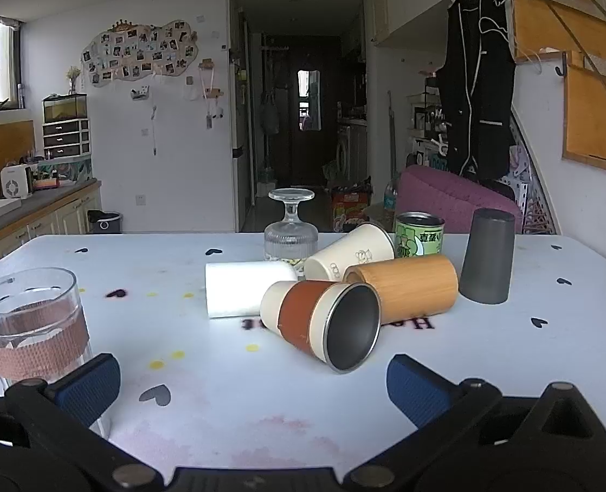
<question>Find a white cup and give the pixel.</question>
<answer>(246, 288)</answer>
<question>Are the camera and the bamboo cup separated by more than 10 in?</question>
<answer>yep</answer>
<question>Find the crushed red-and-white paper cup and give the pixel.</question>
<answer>no crushed red-and-white paper cup in this image</answer>
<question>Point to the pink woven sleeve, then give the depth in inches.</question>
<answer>(37, 357), 8 in</answer>
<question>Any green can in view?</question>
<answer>yep</answer>
